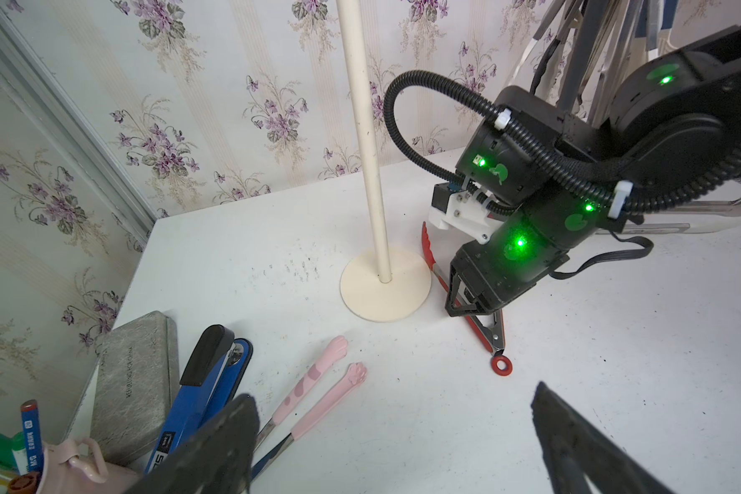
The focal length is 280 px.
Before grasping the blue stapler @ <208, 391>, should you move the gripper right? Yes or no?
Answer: no
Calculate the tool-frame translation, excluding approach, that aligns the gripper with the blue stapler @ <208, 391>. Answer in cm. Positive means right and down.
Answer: (-20.2, 17.8)
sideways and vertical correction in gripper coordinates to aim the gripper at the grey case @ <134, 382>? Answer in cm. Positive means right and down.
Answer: (-29.3, 18.1)
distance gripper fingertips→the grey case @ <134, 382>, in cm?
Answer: 37.7
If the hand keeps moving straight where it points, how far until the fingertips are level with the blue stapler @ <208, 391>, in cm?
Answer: 14.2
